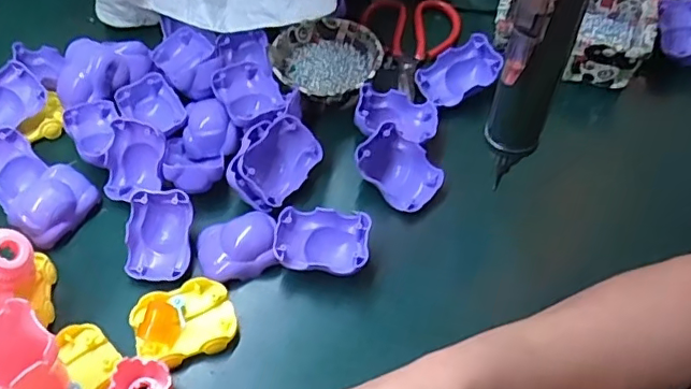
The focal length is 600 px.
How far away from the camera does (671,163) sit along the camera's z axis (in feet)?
2.192

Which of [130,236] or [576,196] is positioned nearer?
[130,236]

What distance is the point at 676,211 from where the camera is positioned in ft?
2.126

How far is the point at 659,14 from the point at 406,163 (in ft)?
1.124

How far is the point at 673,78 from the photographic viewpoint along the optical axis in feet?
2.286

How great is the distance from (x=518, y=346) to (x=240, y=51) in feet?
1.512

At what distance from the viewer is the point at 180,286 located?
0.500 meters

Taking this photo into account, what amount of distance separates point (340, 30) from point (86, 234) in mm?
353

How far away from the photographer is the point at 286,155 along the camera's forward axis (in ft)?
1.901

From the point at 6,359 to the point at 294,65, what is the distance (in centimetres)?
42.2

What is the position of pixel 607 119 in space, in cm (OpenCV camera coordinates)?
(26.9, -7.7, 67.9)

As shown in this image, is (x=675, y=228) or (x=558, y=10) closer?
(x=558, y=10)

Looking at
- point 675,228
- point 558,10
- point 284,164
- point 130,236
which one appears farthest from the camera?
point 675,228

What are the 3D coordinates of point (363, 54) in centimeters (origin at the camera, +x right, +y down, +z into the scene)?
(1.5, -15.2, 67.0)

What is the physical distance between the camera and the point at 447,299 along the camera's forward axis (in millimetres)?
572

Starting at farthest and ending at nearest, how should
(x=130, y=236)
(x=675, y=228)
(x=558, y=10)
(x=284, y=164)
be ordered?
(x=675, y=228), (x=284, y=164), (x=130, y=236), (x=558, y=10)

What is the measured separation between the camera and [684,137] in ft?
2.228

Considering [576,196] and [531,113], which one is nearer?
[531,113]

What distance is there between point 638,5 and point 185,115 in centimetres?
49.5

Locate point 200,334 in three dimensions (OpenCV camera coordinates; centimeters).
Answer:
(-12.1, 11.6, 47.7)

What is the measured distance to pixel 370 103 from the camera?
62.4 cm

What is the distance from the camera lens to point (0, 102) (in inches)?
23.55

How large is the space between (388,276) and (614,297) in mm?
200
